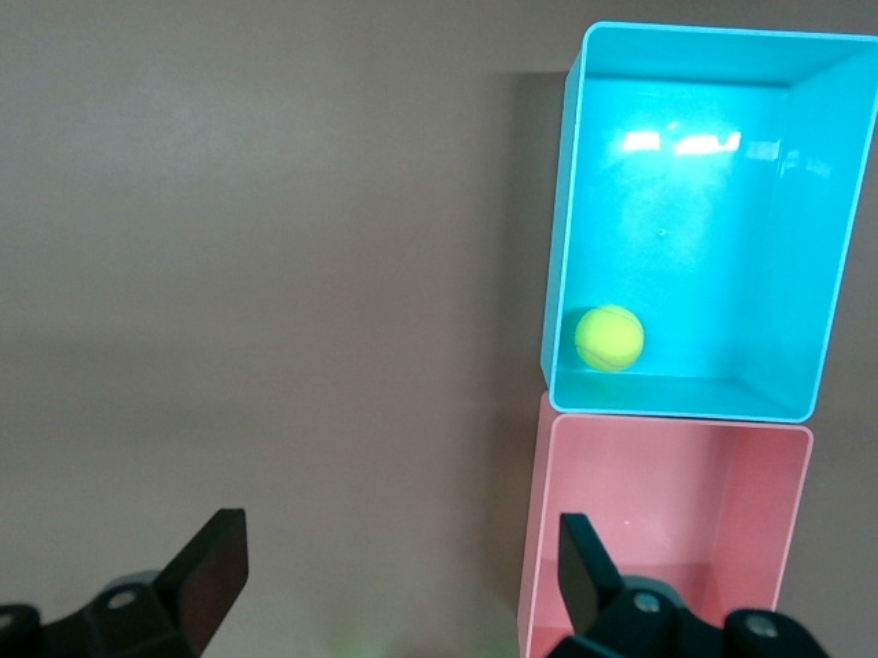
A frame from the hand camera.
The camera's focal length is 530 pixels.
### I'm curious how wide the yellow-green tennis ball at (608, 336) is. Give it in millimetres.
64

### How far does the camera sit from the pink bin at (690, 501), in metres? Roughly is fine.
0.60

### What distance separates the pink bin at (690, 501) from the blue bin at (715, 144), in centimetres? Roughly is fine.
39

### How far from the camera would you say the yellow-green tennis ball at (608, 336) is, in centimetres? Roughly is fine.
50

